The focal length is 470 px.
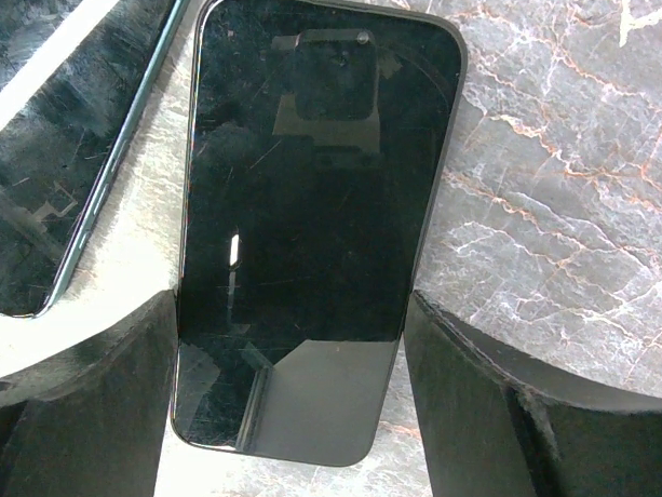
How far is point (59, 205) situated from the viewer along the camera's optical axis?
0.130 meters

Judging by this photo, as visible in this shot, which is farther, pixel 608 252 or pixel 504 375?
pixel 608 252

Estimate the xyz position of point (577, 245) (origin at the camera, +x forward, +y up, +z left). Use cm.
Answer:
(15.4, 0.1, -7.8)

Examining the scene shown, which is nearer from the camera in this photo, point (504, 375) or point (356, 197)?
point (504, 375)

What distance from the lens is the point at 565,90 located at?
0.137 metres

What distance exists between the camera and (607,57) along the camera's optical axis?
13.5 centimetres

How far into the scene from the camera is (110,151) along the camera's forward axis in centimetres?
12.9

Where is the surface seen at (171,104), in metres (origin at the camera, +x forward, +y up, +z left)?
(0.130, 0.041, 0.046)

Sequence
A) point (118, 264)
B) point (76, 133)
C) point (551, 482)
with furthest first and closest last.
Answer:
point (118, 264)
point (76, 133)
point (551, 482)

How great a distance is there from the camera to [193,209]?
0.137m

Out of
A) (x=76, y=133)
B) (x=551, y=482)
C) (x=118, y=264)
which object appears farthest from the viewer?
(x=118, y=264)

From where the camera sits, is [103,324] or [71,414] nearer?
[71,414]

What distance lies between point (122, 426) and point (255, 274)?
6.1 cm

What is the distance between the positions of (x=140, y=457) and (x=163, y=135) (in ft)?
0.283

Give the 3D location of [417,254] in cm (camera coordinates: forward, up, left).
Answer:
(14.8, -0.2, -2.7)

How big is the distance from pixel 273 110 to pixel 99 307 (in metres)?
0.086

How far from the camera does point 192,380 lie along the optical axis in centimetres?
15.5

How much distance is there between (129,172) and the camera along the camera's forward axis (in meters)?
0.136

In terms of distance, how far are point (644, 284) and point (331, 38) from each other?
5.05 inches

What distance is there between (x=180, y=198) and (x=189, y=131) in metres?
0.021

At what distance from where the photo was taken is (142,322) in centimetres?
11.0

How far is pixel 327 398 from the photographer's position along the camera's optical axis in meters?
0.162
